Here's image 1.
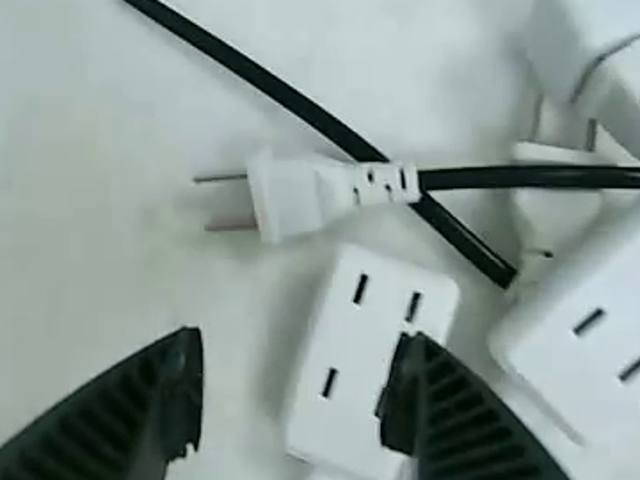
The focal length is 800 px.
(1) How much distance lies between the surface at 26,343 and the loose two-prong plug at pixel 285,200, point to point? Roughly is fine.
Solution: About 79 millimetres, straight-line.
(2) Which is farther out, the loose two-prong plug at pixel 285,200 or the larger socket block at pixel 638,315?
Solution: Probably the loose two-prong plug.
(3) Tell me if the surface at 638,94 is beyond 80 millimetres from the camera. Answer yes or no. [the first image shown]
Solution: Yes.
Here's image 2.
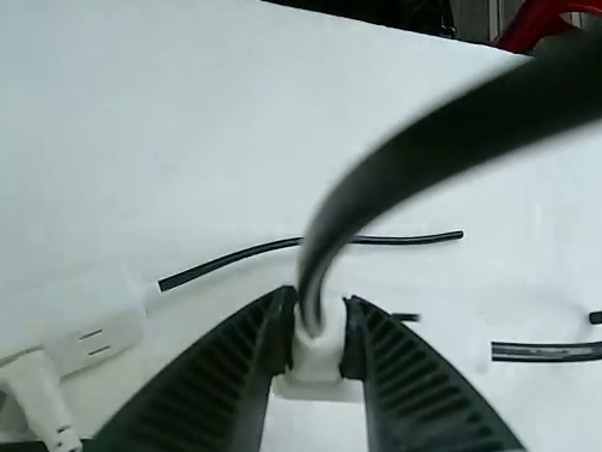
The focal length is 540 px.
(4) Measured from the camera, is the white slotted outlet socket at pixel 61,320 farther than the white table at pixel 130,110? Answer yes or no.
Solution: No.
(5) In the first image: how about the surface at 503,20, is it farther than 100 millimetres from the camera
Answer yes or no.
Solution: Yes.
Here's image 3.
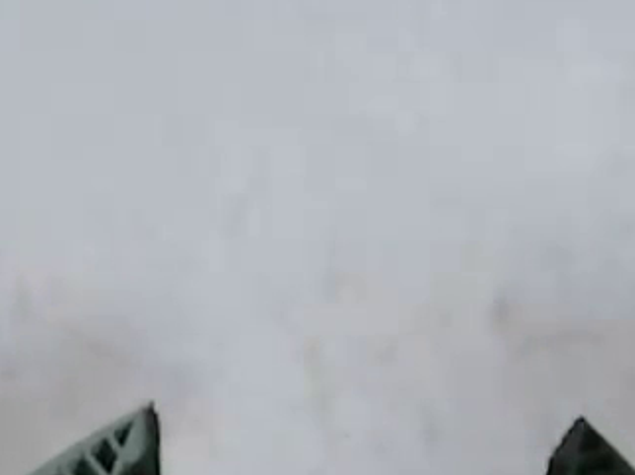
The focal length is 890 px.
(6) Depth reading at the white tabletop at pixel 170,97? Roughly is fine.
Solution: About 237 millimetres from the camera.
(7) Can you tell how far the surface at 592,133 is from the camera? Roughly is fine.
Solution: Close to 251 millimetres.
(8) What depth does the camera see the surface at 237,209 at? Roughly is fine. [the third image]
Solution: Around 226 millimetres.
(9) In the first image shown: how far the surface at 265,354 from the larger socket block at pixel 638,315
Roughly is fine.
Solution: The distance is about 85 millimetres.
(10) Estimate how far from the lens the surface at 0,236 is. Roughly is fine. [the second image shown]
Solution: About 226 millimetres from the camera.
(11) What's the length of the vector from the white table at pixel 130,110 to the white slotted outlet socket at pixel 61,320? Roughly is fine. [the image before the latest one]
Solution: That's roughly 113 millimetres.
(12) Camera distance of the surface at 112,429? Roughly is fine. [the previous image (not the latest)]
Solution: The surface at 112,429 sits about 89 millimetres away.
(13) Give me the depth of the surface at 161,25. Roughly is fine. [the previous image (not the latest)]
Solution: I'd say 294 millimetres.
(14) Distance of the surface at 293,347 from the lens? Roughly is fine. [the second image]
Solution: Estimated at 125 millimetres.
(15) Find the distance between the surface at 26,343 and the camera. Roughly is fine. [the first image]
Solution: Somewhere near 203 millimetres.
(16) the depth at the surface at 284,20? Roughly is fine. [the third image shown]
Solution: 252 millimetres or so.
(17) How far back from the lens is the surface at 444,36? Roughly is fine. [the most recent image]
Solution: 257 millimetres or so.
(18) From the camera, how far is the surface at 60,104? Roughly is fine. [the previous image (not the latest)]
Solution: The camera is 262 millimetres from the surface at 60,104.
